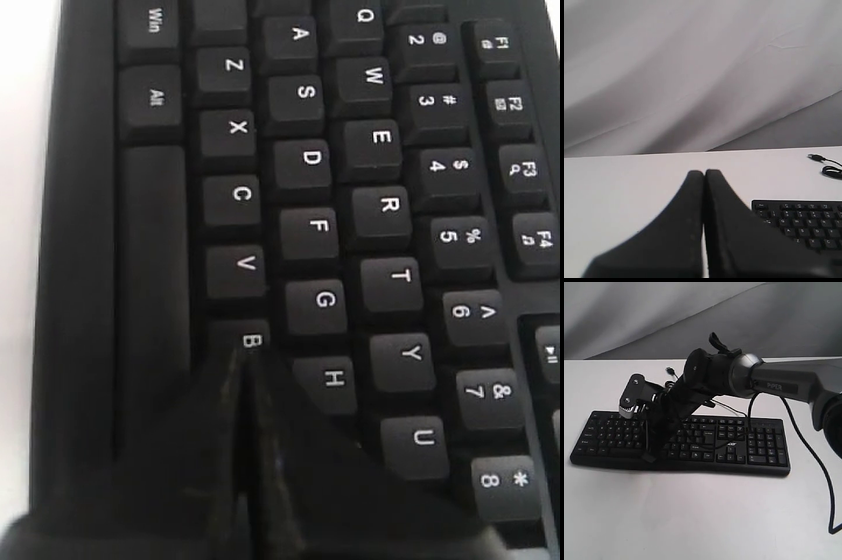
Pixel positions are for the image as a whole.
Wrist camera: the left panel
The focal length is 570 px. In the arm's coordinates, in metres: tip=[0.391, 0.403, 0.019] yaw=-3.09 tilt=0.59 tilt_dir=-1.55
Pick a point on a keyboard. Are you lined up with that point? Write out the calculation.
Keyboard: at (378, 210)
Spot straight below the gripper: (241, 415)
Gap right in the picture: about 0.035 m
Gap up in the picture: about 0.051 m
Picture right, in the arm's axes = (cos(yaw), sin(yaw)) = (cos(-3.09), sin(-3.09)) = (-0.999, -0.052)
Picture up, in the arm's axes = (-sin(yaw), cos(yaw)) = (0.052, -0.999)
Move = gap right * picture right + gap up * picture up = 0.035 * (-0.999, -0.052) + 0.051 * (0.052, -0.999) = (-0.032, -0.053) m
Target = tip + move = (0.391, 0.403) + (-0.032, -0.053) = (0.359, 0.350) m
Distance to move = sqrt((-0.032)^2 + (-0.053)^2) = 0.062 m
Lined up (within 0.02 m)? 0.062 >= 0.02, so no
